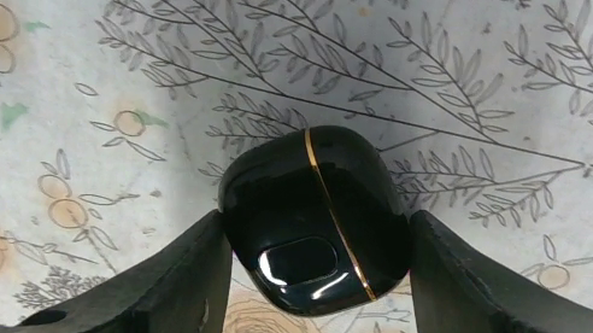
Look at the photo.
Quick sanity check: is the glossy black charging case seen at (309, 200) closer than 4.9 cm to the end effector tips?
=> yes
